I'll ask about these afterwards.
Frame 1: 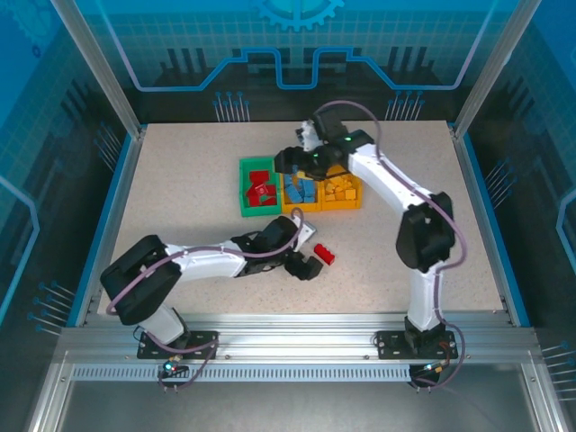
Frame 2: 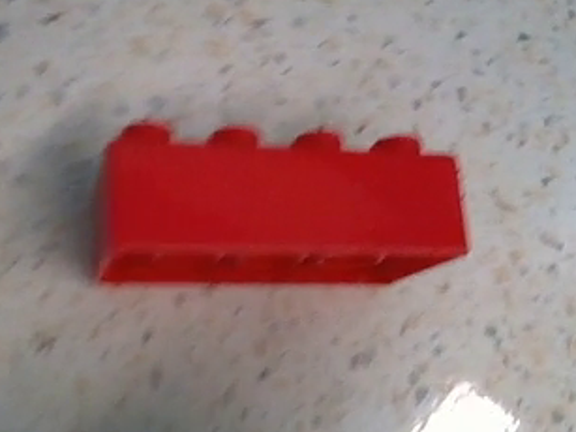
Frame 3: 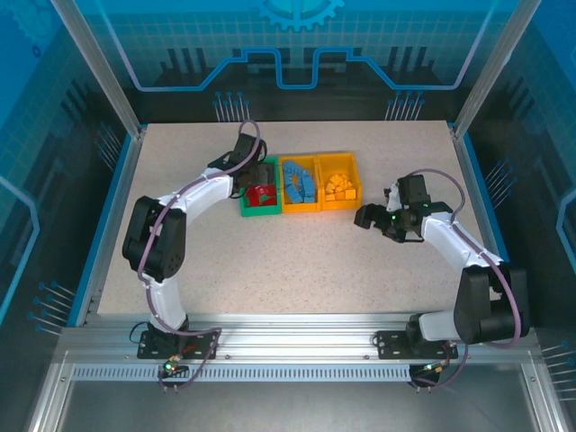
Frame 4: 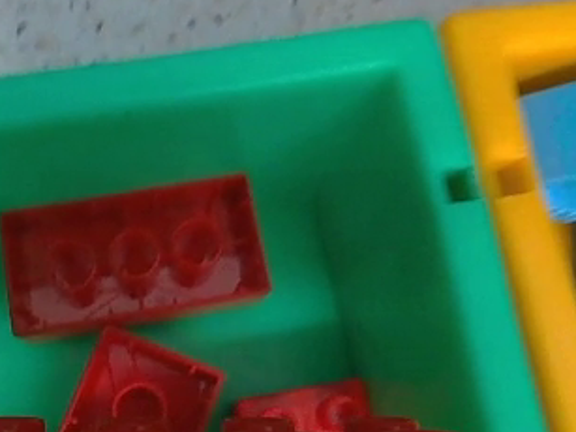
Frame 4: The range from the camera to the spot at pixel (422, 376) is 15.3cm.
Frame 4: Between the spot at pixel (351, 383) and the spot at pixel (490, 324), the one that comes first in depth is the spot at pixel (490, 324).
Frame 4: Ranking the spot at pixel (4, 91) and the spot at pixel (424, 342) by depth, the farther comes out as the spot at pixel (424, 342).
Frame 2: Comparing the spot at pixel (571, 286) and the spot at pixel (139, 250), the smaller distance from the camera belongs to the spot at pixel (139, 250).
